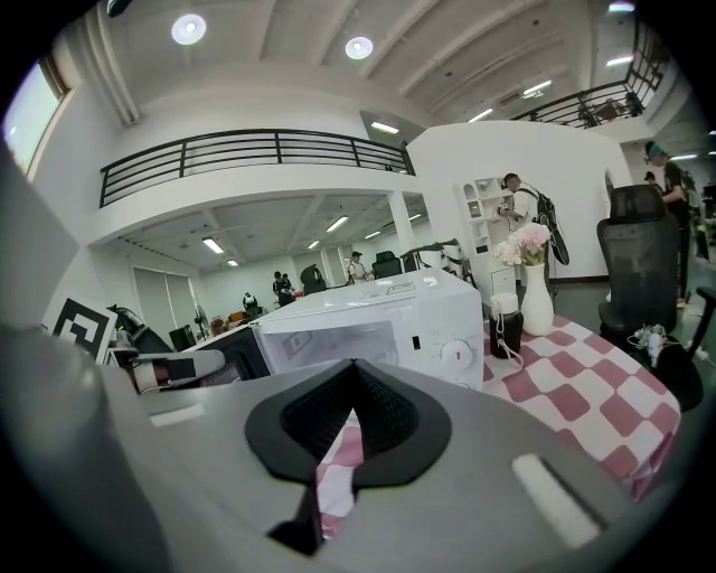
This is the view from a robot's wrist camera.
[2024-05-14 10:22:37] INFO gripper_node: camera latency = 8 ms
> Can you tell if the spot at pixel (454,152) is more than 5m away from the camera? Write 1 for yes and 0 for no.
0
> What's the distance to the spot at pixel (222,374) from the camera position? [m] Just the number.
0.26
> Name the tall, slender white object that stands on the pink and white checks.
It is a vase holding pale pink flowers.
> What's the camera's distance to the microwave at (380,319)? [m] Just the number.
0.25
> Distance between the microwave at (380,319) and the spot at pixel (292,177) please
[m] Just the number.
2.74
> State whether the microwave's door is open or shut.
Open.
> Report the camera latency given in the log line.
The camera latency is 8 ms.
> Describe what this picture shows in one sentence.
A wide fisheye view from a gripper shows a white microwave and a vase of flowers on a checkered tablecloth, in a large white room with a railed balcony and several people in the background.
